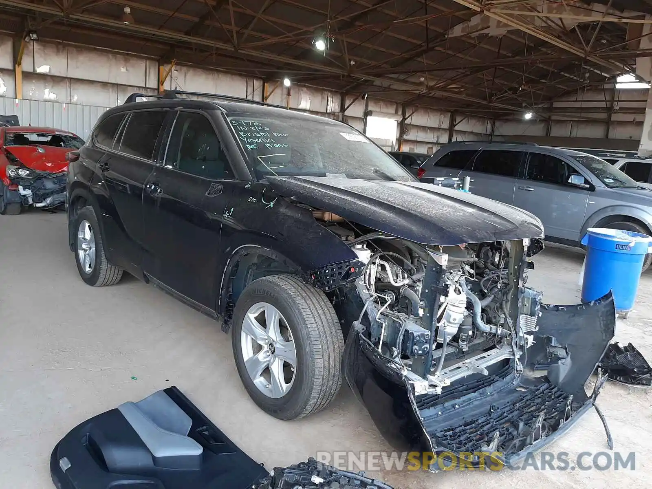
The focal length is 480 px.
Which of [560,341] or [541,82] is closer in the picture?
[560,341]

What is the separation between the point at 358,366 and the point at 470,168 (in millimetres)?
6865

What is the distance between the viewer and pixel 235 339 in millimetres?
2838

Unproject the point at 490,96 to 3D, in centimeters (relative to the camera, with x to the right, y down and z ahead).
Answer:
(757, -682, 2222)

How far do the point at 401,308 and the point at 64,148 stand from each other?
827 centimetres

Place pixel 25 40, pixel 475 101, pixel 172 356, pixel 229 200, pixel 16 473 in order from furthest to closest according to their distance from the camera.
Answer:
pixel 475 101 > pixel 25 40 > pixel 172 356 > pixel 229 200 > pixel 16 473

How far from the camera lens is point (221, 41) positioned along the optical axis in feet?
46.2

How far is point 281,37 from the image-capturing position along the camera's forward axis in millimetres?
12508

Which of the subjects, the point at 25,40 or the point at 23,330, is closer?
the point at 23,330

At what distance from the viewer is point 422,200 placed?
264cm

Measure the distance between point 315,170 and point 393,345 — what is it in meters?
1.31

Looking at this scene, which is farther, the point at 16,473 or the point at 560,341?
the point at 560,341

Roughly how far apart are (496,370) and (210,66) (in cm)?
1553

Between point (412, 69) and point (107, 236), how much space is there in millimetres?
13272

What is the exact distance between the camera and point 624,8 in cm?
1434

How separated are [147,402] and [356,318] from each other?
45.2 inches

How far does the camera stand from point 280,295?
8.19ft

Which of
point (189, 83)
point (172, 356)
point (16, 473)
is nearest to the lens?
point (16, 473)

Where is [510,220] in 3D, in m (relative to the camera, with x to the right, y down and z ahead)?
(0.98, -0.13, 2.57)

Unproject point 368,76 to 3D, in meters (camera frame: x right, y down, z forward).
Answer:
(1.38, -5.45, 15.68)

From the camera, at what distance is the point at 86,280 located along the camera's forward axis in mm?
4684

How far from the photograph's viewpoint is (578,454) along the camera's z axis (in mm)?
2646

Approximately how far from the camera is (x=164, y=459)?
2094 millimetres
